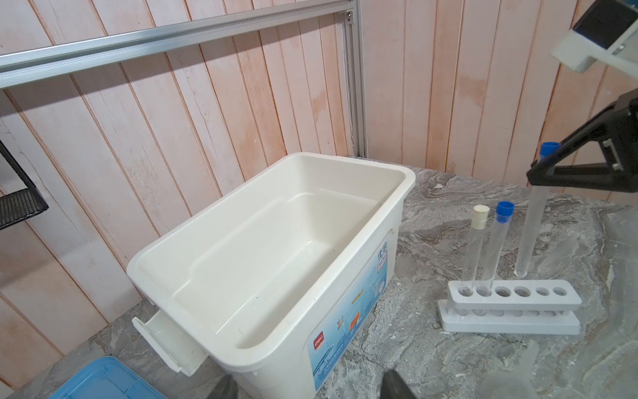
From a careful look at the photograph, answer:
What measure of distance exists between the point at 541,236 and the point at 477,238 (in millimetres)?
269

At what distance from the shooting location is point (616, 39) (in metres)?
0.23

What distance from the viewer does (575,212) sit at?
0.54 metres

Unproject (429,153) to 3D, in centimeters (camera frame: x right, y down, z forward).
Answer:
(30.6, -11.6, 82.0)

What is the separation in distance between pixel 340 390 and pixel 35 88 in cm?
54.4

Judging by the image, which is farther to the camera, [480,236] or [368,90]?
[368,90]

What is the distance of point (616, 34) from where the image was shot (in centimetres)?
23.4

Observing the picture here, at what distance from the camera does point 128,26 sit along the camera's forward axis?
443 mm

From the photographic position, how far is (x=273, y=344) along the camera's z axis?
0.21 metres

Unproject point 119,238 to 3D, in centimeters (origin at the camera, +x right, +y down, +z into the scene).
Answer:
(-34.7, 6.4, 47.4)

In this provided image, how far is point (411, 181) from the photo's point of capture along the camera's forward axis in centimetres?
37.2

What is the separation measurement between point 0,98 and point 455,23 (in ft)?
2.62

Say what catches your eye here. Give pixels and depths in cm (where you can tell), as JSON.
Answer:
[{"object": "white six-hole rack", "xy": [526, 300], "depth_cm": 34.7}, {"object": "white-capped clear tube", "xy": [477, 245]}, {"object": "blue cap", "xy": [505, 209], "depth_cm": 30.6}]

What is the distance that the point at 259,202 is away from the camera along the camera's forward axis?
1.528 ft

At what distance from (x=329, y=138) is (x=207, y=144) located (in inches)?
14.86

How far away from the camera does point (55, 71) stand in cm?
35.3

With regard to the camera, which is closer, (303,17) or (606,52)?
(606,52)

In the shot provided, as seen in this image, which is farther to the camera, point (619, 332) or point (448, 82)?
point (448, 82)
